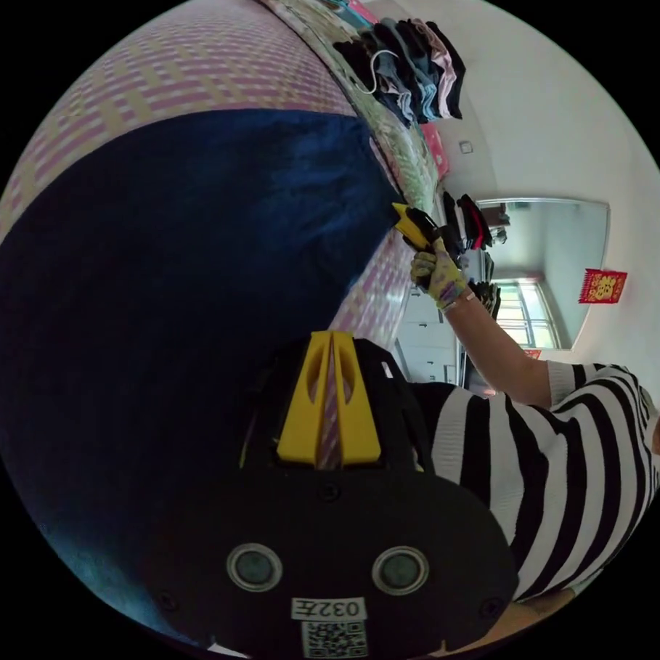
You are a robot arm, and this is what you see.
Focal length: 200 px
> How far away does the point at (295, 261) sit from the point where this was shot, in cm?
Approximately 15.1 centimetres
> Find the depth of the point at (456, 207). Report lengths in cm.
Approximately 110.2 centimetres
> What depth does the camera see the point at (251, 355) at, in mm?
Approximately 121 millimetres
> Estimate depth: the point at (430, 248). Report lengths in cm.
Approximately 31.4 centimetres
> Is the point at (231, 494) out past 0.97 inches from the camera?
Yes
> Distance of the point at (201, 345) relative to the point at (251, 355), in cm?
Approximately 3.3 centimetres
